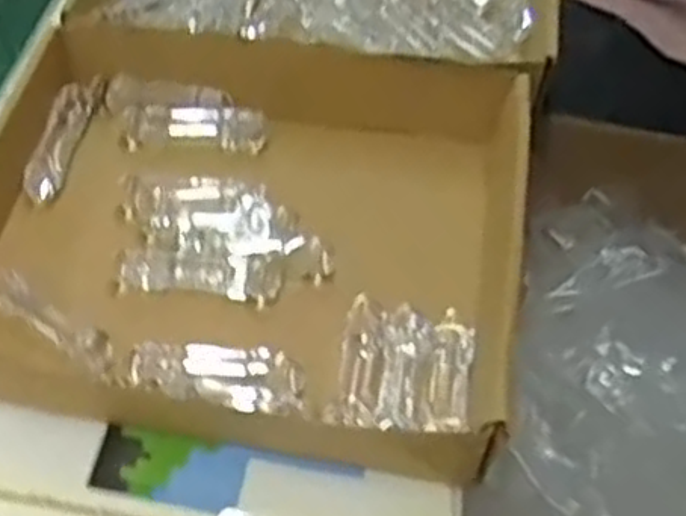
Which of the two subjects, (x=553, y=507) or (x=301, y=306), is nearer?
(x=301, y=306)

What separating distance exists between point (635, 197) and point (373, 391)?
43.0 cm

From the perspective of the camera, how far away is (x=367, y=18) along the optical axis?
2.263 feet

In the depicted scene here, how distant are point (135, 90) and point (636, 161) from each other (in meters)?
0.416

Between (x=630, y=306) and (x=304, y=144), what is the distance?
282mm

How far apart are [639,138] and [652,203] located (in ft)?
0.195

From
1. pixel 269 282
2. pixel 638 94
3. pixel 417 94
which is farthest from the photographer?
pixel 638 94

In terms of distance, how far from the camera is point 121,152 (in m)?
0.637

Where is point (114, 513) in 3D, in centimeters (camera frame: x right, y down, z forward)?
(-11.1, 12.5, 45.5)

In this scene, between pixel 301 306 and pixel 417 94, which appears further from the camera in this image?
pixel 417 94

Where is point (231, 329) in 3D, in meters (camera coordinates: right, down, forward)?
(-0.064, 0.041, 0.551)

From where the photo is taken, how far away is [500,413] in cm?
45.9

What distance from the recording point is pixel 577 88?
38.36 inches

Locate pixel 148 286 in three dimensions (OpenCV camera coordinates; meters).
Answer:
(-0.112, 0.016, 0.553)

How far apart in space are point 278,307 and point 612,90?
0.528 meters

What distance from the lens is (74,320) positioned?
0.530m

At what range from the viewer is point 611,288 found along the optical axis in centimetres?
75.6

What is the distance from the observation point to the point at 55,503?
0.457 meters

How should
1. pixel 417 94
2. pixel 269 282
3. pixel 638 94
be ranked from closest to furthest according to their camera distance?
pixel 269 282 < pixel 417 94 < pixel 638 94

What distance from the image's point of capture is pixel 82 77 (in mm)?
655

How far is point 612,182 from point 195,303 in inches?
17.13

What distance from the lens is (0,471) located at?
0.466 m
